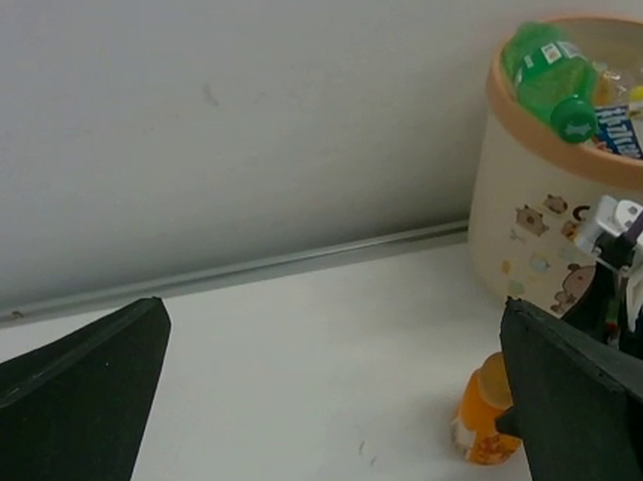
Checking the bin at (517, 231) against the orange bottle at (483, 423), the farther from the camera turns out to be the bin.
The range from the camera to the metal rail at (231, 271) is 705 millimetres.
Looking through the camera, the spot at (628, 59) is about 597 millimetres away.
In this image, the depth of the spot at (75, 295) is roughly 692 millimetres.
